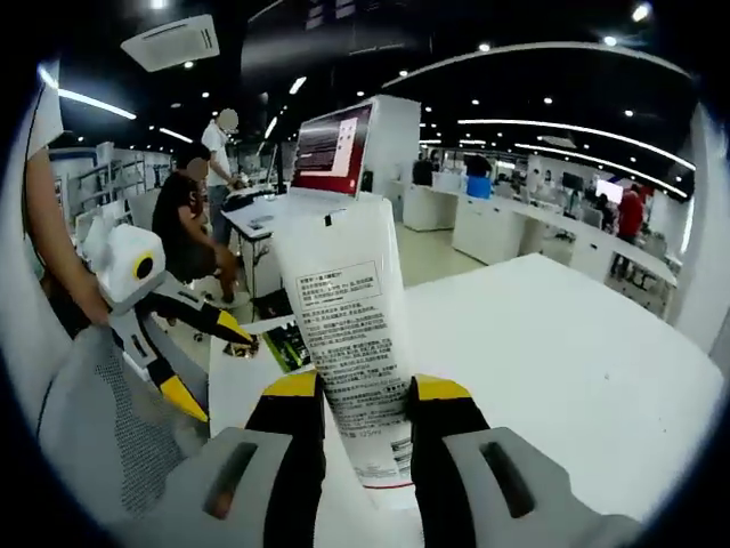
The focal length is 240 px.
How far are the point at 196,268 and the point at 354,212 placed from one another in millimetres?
1622

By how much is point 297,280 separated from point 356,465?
0.358 feet

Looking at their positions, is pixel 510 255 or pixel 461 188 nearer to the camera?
pixel 510 255

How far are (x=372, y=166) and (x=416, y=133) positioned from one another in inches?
45.82

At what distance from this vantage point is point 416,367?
34.7 cm

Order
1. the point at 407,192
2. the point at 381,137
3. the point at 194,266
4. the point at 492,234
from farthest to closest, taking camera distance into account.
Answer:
the point at 381,137, the point at 407,192, the point at 492,234, the point at 194,266

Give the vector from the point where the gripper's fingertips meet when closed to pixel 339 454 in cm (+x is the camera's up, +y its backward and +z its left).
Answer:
(-15.2, -8.3, 4.2)

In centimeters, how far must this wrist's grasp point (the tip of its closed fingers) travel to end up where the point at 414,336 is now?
30.3

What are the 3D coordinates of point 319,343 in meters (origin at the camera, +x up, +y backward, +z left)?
(-0.030, -0.093, 0.019)

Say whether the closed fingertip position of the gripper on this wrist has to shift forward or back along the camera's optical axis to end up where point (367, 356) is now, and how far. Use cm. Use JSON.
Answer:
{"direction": "back", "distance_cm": 3.2}

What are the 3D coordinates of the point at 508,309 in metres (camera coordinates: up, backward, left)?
(-0.094, -0.489, -0.329)

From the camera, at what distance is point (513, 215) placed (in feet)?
7.175

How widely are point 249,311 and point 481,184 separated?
2835mm

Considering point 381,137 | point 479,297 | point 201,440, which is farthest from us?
point 381,137

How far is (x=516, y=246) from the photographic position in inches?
95.43

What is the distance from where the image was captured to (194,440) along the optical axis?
180mm

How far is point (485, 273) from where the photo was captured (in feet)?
2.225

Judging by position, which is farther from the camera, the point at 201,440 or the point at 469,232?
the point at 469,232

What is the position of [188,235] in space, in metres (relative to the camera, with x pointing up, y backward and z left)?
(0.210, -1.188, 1.103)

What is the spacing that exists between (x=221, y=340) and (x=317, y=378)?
1.202ft

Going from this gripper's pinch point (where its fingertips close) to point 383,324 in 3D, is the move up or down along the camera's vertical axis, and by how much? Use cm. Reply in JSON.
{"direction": "up", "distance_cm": 3.4}

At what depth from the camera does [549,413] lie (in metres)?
0.227

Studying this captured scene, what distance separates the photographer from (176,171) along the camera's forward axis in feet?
3.572

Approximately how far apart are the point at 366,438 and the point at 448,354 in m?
0.310

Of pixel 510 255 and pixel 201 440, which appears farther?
pixel 510 255

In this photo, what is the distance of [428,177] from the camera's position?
3.338 metres

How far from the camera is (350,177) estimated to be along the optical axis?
0.512 meters
